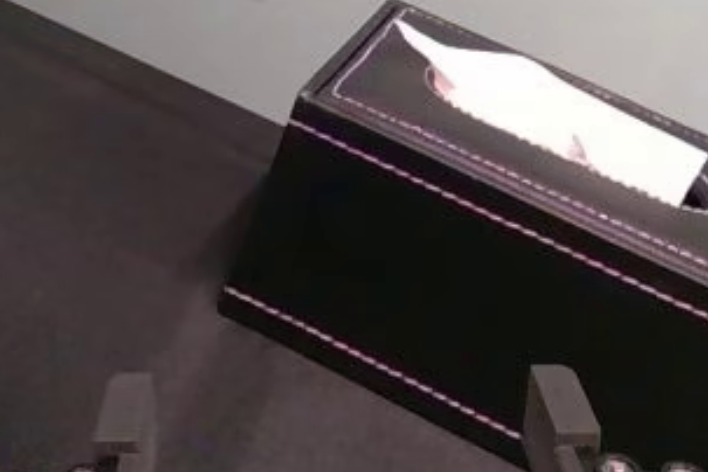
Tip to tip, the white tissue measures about 10.7 cm.
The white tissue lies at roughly 33.8 cm from the camera.
